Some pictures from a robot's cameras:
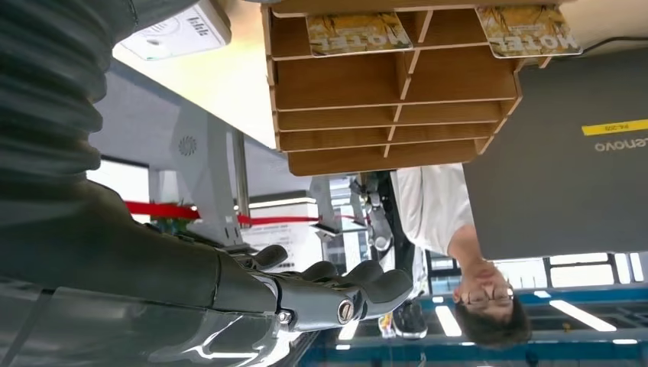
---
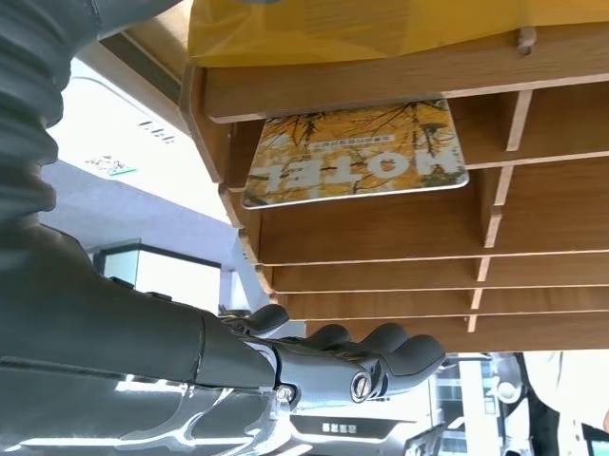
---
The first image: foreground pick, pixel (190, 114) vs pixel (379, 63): pixel (379, 63)
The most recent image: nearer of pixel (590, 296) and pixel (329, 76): pixel (329, 76)
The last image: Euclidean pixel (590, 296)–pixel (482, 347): 6 cm
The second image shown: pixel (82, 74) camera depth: 18 cm
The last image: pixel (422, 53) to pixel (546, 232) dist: 10 cm
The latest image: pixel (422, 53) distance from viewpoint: 12 cm
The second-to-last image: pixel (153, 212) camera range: 128 cm
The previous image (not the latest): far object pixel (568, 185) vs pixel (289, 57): pixel (568, 185)
